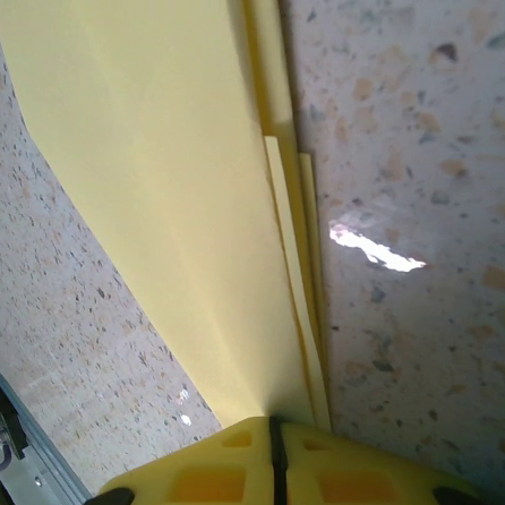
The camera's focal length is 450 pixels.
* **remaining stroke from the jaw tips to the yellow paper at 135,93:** 2 cm
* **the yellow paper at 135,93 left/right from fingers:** 3 cm to the left
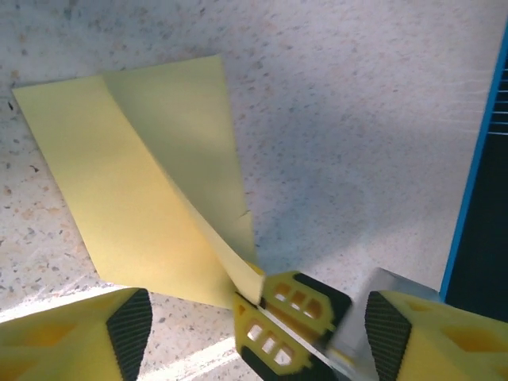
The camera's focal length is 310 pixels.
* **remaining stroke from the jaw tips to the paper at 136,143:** 7 cm
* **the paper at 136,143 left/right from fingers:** 6 cm to the left
